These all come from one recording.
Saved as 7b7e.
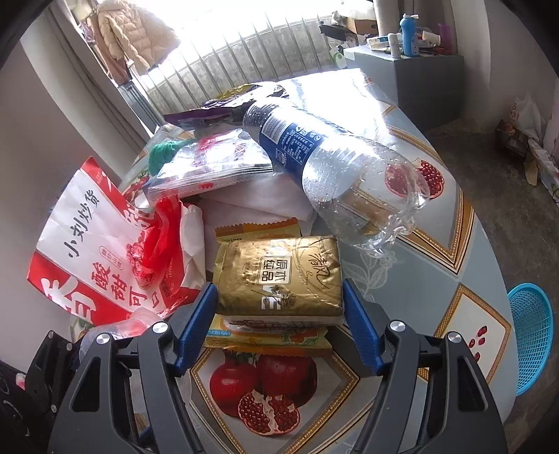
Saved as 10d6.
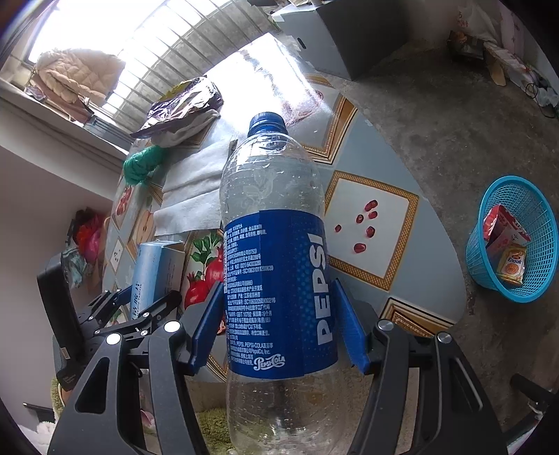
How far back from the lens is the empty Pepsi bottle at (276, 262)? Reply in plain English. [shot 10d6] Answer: About 9.6 cm.
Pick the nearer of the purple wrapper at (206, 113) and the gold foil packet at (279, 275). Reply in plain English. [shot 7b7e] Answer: the gold foil packet
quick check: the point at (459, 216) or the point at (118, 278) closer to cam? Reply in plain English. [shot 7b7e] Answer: The point at (459, 216), it seems.
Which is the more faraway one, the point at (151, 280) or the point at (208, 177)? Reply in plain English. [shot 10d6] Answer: The point at (208, 177) is the more distant one.
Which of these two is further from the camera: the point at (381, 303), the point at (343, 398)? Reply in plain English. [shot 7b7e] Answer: That's the point at (381, 303).
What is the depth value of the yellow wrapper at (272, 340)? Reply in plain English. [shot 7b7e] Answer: It's about 12.4 cm away.
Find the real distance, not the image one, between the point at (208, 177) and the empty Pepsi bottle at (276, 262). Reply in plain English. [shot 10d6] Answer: About 18.9 cm, straight-line.
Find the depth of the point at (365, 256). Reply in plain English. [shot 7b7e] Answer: The depth is 14.7 cm.
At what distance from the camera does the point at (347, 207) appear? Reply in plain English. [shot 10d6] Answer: I'd say 14.6 cm.
